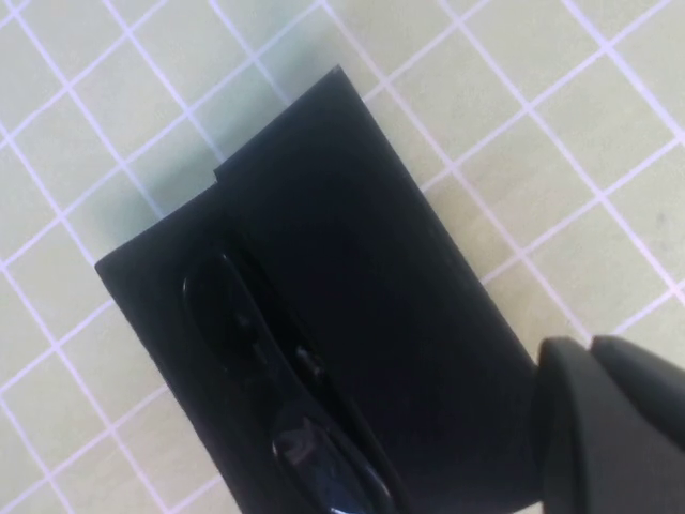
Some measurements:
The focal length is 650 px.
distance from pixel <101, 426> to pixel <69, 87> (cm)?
roughly 16.1 cm

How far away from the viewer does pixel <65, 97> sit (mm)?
roughly 311 mm

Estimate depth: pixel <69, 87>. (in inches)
roughly 12.3 in

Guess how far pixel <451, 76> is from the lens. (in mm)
roughly 287 mm

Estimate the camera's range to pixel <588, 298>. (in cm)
roughly 27.5 cm

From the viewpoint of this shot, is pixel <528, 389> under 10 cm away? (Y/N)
N

